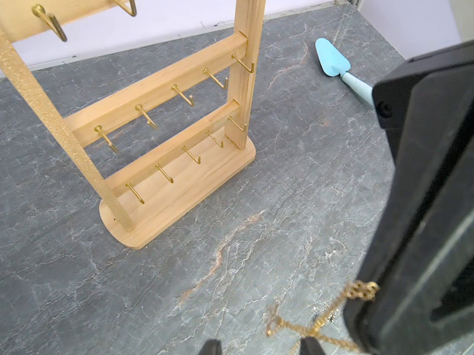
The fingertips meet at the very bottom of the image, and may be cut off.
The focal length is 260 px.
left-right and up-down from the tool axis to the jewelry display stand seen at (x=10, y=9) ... 0.13 m left, then 0.11 m up
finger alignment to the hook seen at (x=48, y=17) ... 0.12 m left, then 0.11 m up
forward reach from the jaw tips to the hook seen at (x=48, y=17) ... 0.12 m
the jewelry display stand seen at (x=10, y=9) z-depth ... 0.14 m
